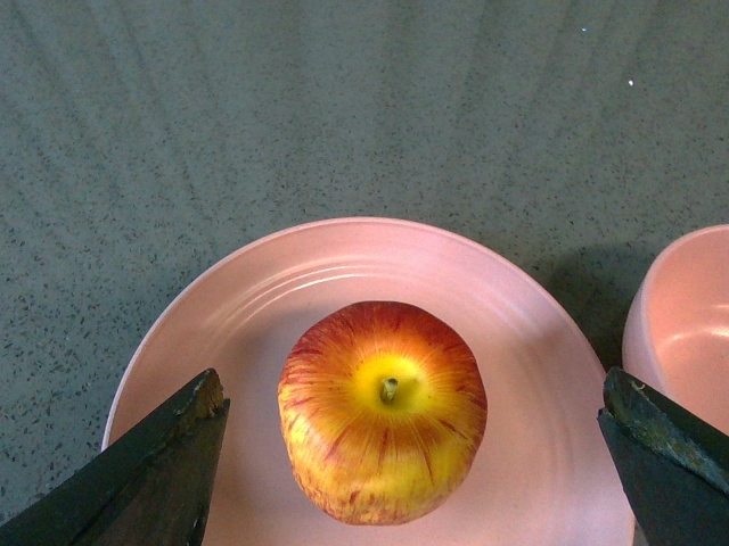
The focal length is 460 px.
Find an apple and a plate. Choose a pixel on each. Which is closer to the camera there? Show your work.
Apple: pixel (383, 395), depth ≈ 13.6 cm
Plate: pixel (540, 486), depth ≈ 17.8 cm
Comparison: 13.6 < 17.8
Closer: apple
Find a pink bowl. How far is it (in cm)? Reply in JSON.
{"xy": [677, 327], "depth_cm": 22.0}
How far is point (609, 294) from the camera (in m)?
0.243
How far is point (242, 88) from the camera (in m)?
0.336
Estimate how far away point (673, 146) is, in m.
0.321
